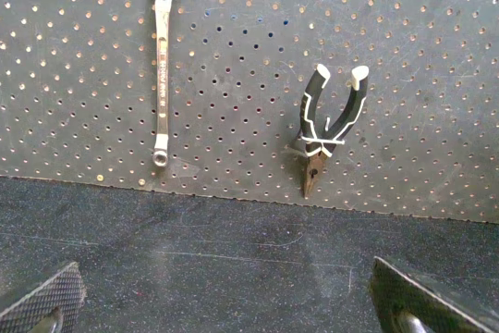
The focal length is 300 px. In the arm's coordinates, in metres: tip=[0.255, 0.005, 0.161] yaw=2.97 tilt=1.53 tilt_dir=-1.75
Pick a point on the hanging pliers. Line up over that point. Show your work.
Hanging pliers: pixel (310, 109)
Going straight down, the gripper lands: below the image
Offset right in the image ≈ 0.075 m
Offset up in the image ≈ 0.218 m
Image right, in the arm's axes = (cos(yaw), sin(yaw)) = (cos(2.97), sin(2.97)) = (-0.985, 0.171)
Image up, in the arm's axes = (-sin(yaw), cos(yaw)) = (-0.171, -0.985)
Move = offset right · image right + offset up · image up = 0.075 · (-0.985, 0.171) + 0.218 · (-0.171, -0.985) = (-0.111, -0.202) m
Goal = tip + move = (0.255, 0.005) + (-0.111, -0.202) = (0.144, -0.197) m
Distance to move = √((-0.111)² + (-0.202)²) = 0.230 m
Lined up before the move (within 0.02 m)? 0.230 ≥ 0.02, so no
